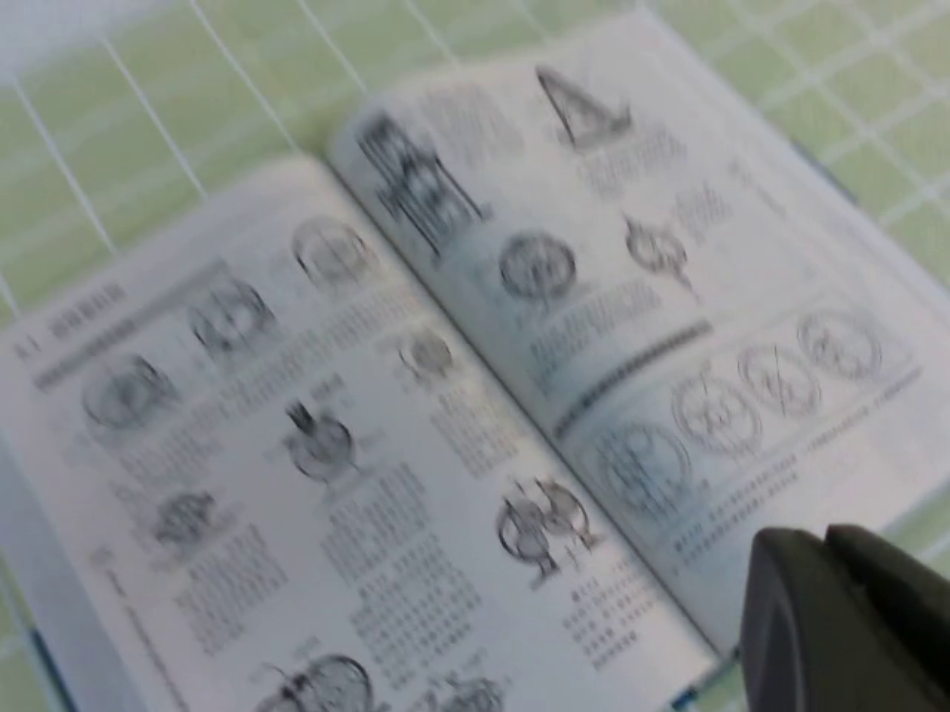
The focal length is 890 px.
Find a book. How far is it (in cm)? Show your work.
Position in the image: (437, 423)
Endpoints: (67, 680), (842, 200)
Span in the image = √((842 - 67)² + (680 - 200)²) = 912 px
True span ≈ 38.9 cm
Depth = focal length × true span / span in the image = 890 × 38.9 / 912 = 38.0 cm
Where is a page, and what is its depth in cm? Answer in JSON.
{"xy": [734, 371], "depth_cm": 36.0}
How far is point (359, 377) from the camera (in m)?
0.362
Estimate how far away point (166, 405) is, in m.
0.366
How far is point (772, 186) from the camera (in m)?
0.428
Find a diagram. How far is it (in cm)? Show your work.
Position in the image: (777, 377)
Endpoints: (746, 348), (812, 414)
Span in the image = √((812 - 746)² + (414 - 348)²) = 93 px
True span ≈ 3.6 cm
Depth = focal length × true span / span in the image = 890 × 3.6 / 93 = 34.5 cm
